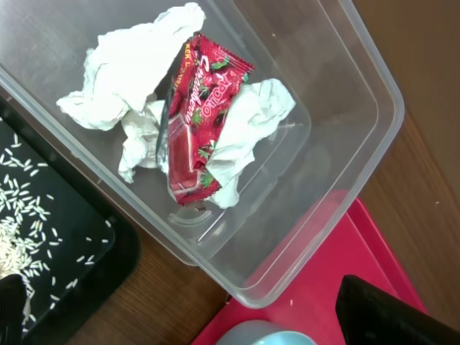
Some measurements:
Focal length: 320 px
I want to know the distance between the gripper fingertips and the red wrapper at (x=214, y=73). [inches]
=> 7.3 inches.
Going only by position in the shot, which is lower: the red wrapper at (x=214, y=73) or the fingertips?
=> The fingertips.
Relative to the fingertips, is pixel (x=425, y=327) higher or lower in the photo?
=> Lower.
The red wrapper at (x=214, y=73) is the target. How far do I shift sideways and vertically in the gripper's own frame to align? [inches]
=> 0.9 inches to the right / 1.5 inches up.
